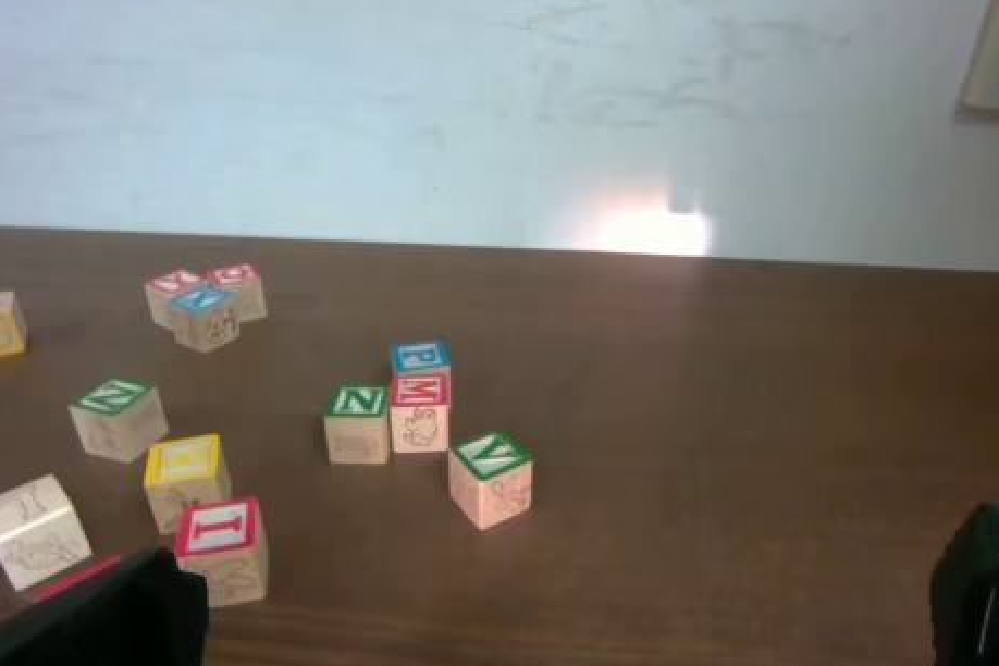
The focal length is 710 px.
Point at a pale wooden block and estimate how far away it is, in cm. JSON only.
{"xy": [31, 527], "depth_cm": 29.0}
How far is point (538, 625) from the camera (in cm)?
29.2
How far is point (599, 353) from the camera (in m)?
0.48
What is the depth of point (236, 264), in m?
0.58
